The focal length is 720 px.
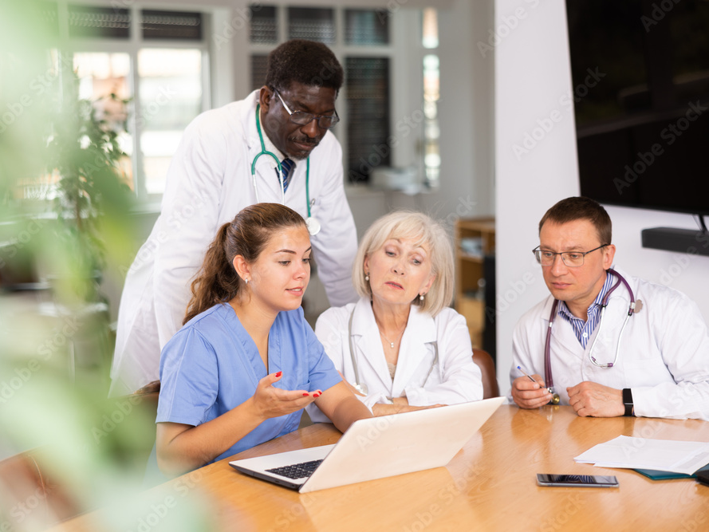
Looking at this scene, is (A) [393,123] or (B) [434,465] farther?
(A) [393,123]

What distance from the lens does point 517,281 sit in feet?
11.3

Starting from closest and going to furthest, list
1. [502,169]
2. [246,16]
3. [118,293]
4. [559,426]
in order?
[118,293] < [559,426] < [502,169] < [246,16]

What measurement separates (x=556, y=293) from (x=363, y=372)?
0.63 meters

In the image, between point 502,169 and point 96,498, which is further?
point 502,169

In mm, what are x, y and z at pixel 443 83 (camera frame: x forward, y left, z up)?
(7329, -898, 1855)

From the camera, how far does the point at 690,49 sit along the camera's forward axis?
2528 mm

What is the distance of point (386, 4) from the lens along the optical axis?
7027mm

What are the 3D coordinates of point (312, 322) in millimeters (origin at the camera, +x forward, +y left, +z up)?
(6568, 387, -517)

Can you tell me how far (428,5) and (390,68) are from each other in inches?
40.9

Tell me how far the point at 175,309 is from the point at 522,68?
2.10 m

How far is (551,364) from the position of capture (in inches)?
86.5

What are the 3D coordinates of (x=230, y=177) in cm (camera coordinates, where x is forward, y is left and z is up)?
(223, 39, 27)

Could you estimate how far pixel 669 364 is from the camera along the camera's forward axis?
6.72 feet

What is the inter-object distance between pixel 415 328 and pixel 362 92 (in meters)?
5.83

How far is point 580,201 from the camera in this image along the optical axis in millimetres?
2135

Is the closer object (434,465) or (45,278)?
(45,278)

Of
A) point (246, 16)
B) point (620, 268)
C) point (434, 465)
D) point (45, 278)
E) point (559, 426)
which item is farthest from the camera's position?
point (246, 16)

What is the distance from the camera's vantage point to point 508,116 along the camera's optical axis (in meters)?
3.46

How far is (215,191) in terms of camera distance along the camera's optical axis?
2214mm

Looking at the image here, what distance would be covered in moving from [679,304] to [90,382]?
6.54 feet

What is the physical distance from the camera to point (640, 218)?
2980mm

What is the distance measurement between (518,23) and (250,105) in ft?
5.49
